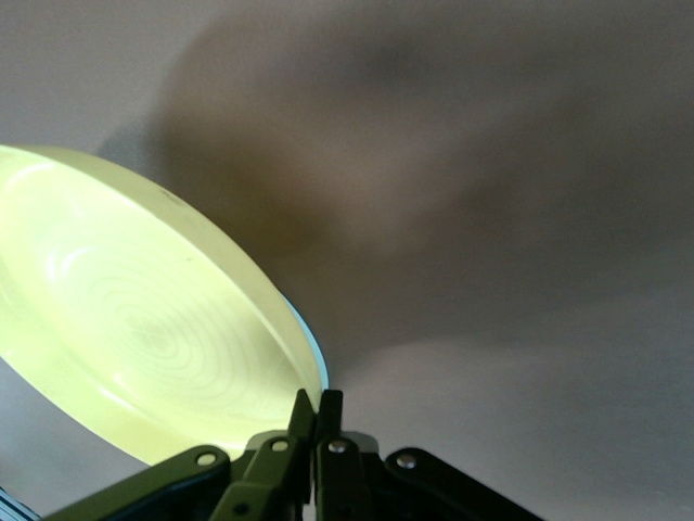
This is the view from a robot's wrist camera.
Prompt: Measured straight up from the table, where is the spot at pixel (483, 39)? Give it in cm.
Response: 0.0 cm

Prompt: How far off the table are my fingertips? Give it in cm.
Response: 5.7 cm

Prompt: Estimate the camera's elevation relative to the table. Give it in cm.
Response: 14.5 cm

